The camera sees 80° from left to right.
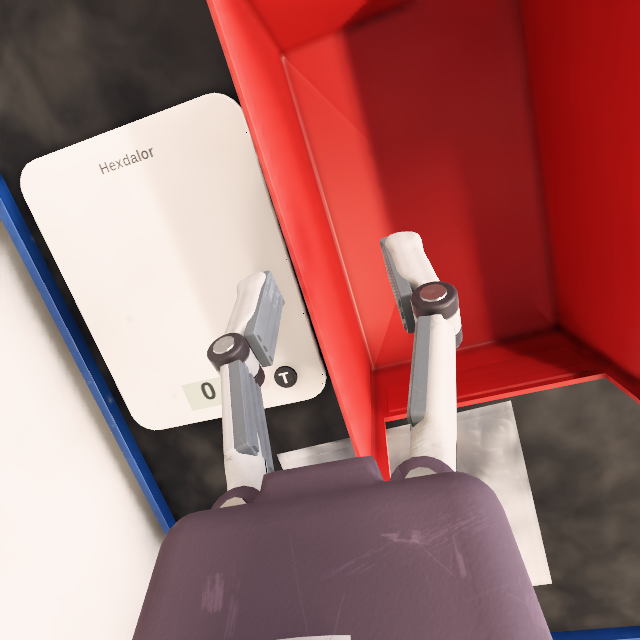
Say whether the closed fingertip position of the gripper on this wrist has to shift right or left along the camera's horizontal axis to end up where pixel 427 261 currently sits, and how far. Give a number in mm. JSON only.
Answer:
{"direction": "right", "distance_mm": 29}

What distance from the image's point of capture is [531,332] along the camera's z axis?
274mm

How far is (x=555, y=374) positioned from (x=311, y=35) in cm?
24.5

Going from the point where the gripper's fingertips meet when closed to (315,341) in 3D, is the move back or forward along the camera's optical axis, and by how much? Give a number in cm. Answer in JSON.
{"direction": "forward", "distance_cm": 15.2}

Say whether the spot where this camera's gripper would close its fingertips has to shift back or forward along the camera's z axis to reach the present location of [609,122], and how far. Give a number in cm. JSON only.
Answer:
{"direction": "forward", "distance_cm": 3.9}

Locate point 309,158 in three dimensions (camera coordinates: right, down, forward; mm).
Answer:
(-7, -106, 250)

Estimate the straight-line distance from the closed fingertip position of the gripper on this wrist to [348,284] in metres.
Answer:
0.149

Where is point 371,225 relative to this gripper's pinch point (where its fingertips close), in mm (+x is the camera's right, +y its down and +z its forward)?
(32, -56, 133)

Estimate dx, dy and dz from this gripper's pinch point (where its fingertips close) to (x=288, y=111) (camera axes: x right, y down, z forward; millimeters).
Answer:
(-22, -111, 89)

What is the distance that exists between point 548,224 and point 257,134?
203 millimetres

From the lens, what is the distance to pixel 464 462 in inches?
12.60

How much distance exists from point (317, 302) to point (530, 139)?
0.181 m

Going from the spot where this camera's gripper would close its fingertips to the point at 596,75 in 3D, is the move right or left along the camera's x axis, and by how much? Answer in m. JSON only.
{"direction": "right", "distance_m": 0.119}

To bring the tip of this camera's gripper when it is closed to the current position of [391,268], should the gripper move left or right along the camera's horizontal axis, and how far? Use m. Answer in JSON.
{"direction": "right", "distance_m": 0.018}

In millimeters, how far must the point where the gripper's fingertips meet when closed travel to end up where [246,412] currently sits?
54

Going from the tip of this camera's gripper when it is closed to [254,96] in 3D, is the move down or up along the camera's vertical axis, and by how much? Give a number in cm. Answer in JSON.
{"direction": "up", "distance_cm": 7.8}

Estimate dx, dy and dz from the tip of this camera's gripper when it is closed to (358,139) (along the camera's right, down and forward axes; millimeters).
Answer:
(21, -108, 117)

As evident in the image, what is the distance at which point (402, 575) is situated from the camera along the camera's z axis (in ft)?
0.152

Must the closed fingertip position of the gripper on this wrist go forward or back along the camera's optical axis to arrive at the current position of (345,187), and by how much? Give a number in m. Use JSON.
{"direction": "forward", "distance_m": 0.127}

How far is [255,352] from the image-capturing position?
0.118m
